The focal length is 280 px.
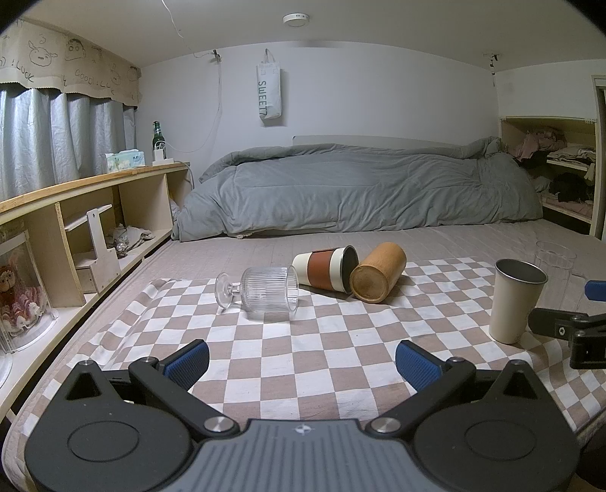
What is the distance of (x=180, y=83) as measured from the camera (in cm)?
116.8

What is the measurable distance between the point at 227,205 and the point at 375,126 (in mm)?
927

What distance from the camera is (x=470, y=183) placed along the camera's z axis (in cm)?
121.1

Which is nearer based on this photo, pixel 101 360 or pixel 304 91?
pixel 101 360

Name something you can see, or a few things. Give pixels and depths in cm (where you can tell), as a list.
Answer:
- clear glass mug (555, 265)
- cream metal cup (517, 301): 28.7 cm
- wooden cup (379, 272): 42.9 cm
- grey duvet (360, 189): 114.8 cm
- ribbed stemmed glass (261, 293)
- brown sleeve (324, 267): 47.3 cm

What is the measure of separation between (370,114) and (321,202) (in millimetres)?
691

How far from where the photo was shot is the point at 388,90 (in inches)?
50.12

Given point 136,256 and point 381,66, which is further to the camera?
point 381,66

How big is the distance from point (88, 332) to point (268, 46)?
1.514m

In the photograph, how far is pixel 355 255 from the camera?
0.505 meters

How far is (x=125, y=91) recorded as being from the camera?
1.017 meters

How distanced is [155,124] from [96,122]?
0.363 meters

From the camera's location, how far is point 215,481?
0.041 metres

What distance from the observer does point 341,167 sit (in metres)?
1.221

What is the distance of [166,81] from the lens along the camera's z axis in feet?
3.771

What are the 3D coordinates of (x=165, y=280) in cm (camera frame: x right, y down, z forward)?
(-34.4, 1.4, 65.4)

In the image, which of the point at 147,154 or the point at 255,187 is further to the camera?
the point at 147,154

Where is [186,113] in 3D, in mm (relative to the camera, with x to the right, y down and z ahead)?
(-624, -867, 1246)
